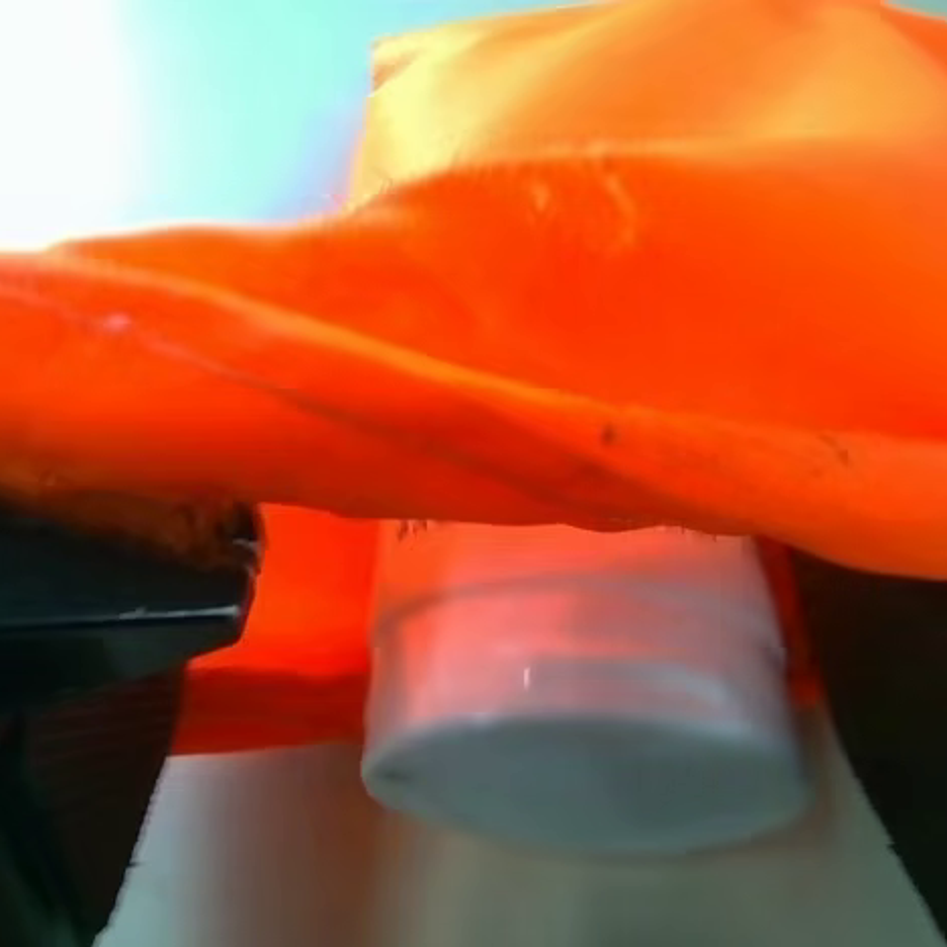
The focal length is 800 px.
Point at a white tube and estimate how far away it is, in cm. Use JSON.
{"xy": [577, 686], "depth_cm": 7.3}
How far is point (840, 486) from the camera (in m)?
0.06
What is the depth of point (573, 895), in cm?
9.4
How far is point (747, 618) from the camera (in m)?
0.08
